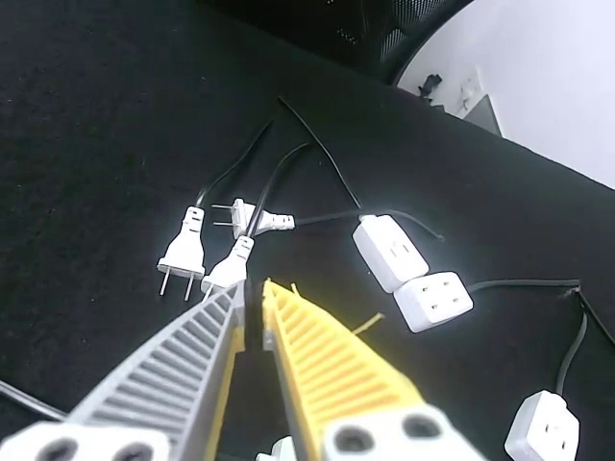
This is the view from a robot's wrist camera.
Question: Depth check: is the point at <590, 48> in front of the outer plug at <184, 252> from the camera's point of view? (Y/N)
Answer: N.

